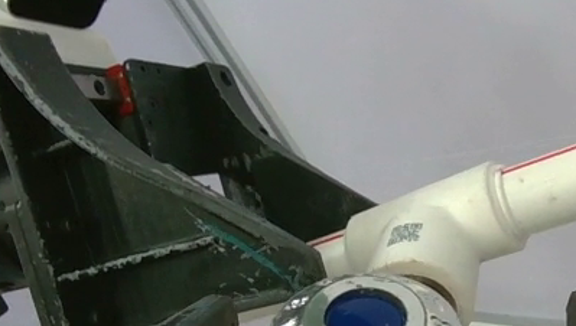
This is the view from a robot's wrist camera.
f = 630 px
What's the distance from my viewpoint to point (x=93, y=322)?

It's roughly 19.8 cm from the lens.

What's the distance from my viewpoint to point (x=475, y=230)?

It's roughly 20.0 cm from the lens.

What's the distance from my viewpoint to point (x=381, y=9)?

It's roughly 63.3 cm from the lens.

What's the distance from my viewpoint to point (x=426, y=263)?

It's roughly 18.7 cm from the lens.

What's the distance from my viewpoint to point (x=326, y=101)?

It's roughly 78.2 cm from the lens.

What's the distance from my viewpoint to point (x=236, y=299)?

It's roughly 18.9 cm from the lens.

